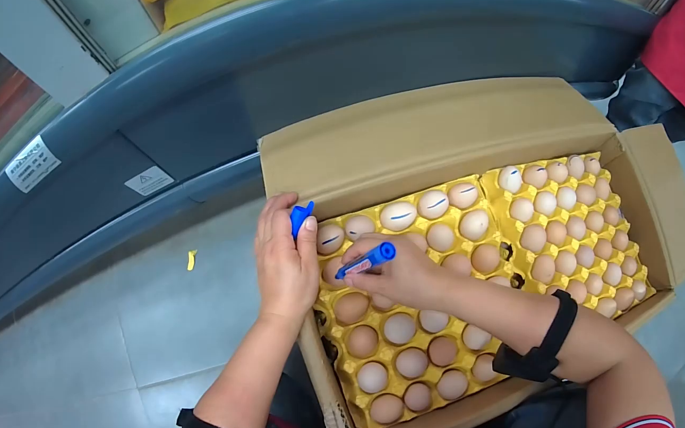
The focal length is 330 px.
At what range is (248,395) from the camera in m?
0.255

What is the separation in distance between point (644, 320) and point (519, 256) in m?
0.241

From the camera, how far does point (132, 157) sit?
1.300ft

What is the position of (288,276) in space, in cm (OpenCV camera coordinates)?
(-5.3, 6.0, 31.1)

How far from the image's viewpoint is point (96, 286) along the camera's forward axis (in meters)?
0.748

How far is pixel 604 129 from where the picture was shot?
45.6 centimetres

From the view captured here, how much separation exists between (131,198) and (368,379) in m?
0.470

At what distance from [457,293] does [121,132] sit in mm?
438

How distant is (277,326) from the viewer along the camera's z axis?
303mm

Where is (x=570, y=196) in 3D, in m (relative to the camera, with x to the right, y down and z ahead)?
(0.386, -0.046, 0.461)

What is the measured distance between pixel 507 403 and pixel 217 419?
0.337 metres

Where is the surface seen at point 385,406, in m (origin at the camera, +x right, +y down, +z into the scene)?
(0.056, 0.251, 0.373)

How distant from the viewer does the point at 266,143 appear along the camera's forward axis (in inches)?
18.40

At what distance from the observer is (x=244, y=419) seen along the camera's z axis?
0.241 metres

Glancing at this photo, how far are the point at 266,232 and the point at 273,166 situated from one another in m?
0.124

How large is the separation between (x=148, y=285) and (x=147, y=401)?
1.062ft

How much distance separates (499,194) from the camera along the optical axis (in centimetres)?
47.9

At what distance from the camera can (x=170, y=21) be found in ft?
1.004
